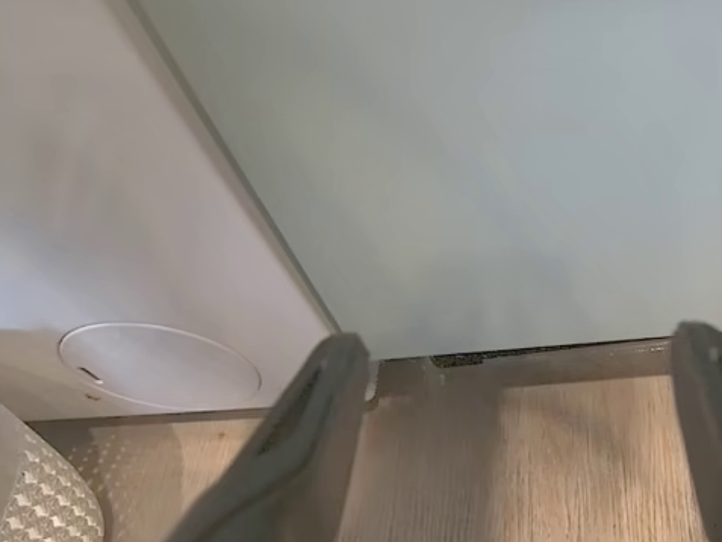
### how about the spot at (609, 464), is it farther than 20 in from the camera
no

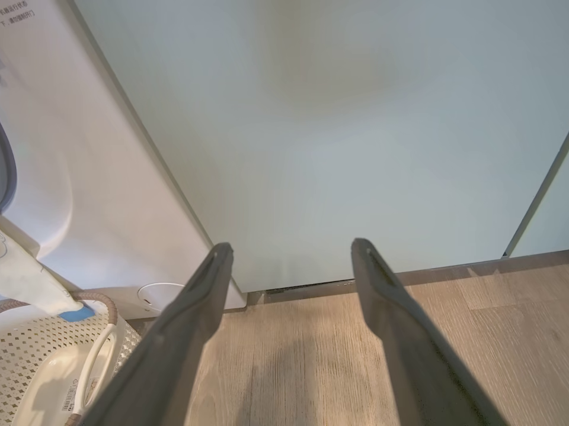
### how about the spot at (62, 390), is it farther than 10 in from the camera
yes

